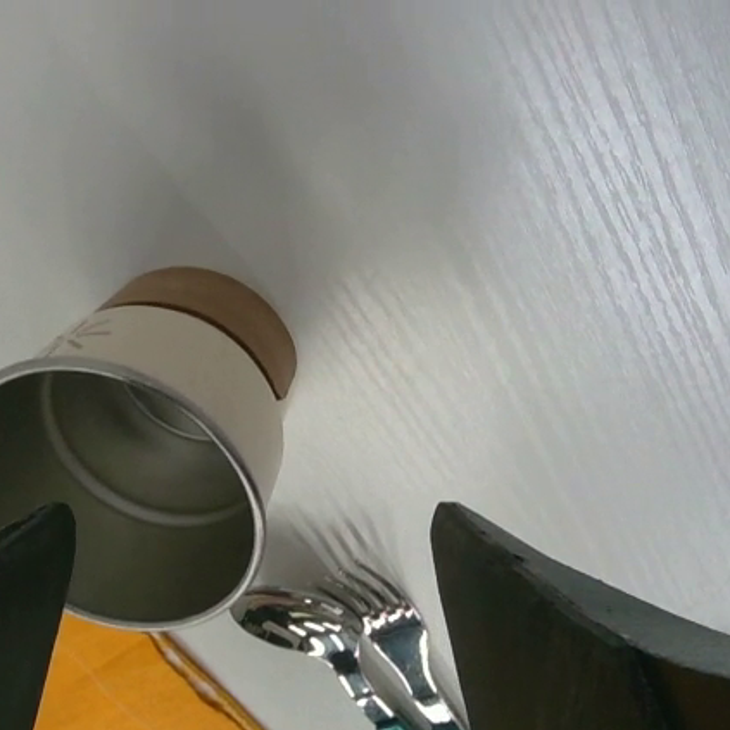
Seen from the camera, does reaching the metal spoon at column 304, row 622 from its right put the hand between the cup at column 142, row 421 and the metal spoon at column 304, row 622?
no

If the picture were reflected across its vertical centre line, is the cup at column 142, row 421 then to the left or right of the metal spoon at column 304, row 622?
right

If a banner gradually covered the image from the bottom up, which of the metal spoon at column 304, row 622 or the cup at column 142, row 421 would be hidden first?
the metal spoon

